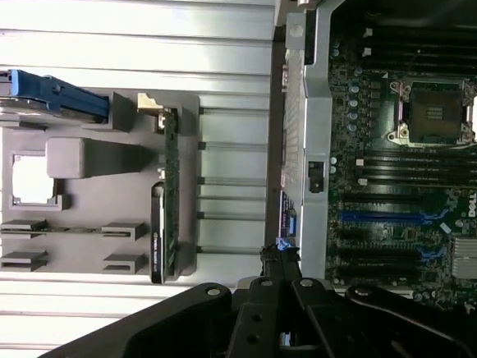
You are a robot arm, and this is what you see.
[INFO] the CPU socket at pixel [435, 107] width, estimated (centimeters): 8.3
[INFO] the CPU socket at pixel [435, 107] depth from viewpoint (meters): 0.350
